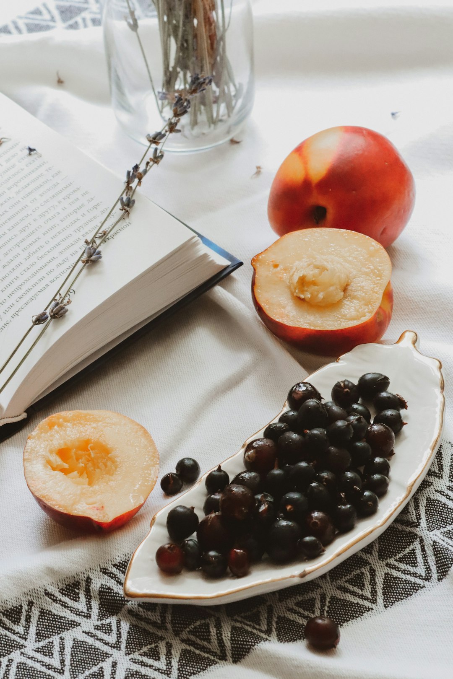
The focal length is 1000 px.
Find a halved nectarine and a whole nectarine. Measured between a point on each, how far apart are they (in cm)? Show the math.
Halved nectarine: pixel (324, 290), depth ≈ 44.7 cm
Whole nectarine: pixel (344, 185), depth ≈ 47.5 cm
Offset in the image plane ≈ 5.2 cm
Depth offset = 47.5 − 44.7 = 2.8 cm
Total distance = √(offset in the image plane² + depth offset²) = √(5.2² + 2.8²) = 5.9 cm
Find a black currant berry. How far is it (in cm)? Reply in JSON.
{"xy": [282, 540], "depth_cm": 36.9}
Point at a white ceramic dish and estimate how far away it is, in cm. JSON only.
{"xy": [399, 493], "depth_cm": 38.8}
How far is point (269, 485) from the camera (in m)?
0.39
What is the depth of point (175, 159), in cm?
57.5
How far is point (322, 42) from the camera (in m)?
0.64
